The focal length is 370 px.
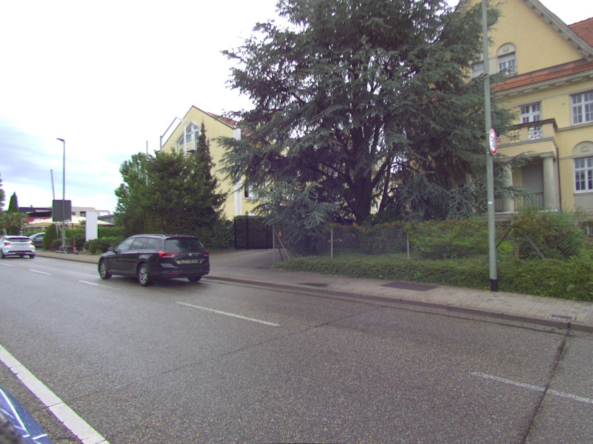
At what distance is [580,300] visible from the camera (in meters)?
7.44

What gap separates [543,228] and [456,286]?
2.31m

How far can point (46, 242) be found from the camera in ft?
107

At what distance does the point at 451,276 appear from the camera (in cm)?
935

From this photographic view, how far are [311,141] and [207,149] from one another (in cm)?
1342

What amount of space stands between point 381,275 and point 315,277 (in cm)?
217

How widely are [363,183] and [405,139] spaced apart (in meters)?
5.75

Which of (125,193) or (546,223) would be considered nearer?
(546,223)

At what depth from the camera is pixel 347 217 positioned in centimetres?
1983

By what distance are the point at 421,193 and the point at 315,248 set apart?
503 centimetres

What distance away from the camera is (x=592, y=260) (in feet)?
24.8

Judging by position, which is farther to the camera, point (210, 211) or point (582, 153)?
point (210, 211)

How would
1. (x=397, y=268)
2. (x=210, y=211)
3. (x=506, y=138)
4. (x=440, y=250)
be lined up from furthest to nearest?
(x=210, y=211) → (x=506, y=138) → (x=440, y=250) → (x=397, y=268)

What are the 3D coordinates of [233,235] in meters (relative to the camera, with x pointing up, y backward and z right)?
(-0.83, -23.39, -3.97)

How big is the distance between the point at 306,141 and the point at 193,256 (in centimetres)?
517

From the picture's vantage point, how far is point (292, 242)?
50.9ft

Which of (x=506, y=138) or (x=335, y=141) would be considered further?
(x=506, y=138)

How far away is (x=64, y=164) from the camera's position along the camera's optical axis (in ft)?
98.0

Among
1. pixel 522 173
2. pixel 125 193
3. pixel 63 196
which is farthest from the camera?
pixel 125 193

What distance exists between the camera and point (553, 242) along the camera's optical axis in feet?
28.7

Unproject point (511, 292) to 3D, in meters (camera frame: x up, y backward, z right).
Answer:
(-1.55, -8.31, 4.87)

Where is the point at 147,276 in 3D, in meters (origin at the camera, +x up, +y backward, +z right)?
(-1.48, -10.41, -4.16)

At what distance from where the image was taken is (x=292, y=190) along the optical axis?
1225 centimetres
